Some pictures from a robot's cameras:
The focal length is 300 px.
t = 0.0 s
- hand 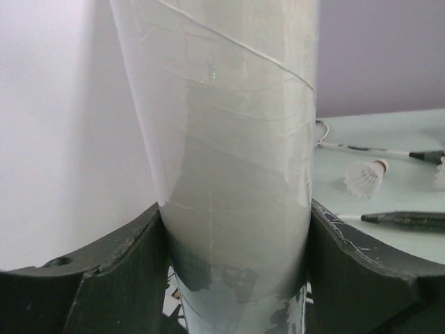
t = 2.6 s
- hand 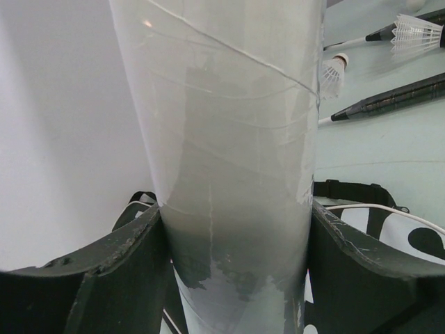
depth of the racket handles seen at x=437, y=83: 32.5 centimetres
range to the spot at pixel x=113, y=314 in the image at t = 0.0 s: 7.4 centimetres
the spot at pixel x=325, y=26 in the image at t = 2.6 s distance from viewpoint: 60.5 centimetres
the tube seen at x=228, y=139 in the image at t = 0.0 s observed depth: 8.5 centimetres
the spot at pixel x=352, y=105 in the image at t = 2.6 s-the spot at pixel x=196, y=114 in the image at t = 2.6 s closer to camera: the spot at pixel x=196, y=114 in the image at t = 2.6 s
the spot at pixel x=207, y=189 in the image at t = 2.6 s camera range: 9.0 centimetres
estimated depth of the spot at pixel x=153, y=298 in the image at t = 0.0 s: 10.4 centimetres
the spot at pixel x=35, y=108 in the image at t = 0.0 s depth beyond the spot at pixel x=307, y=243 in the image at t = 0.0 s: 47.0 centimetres
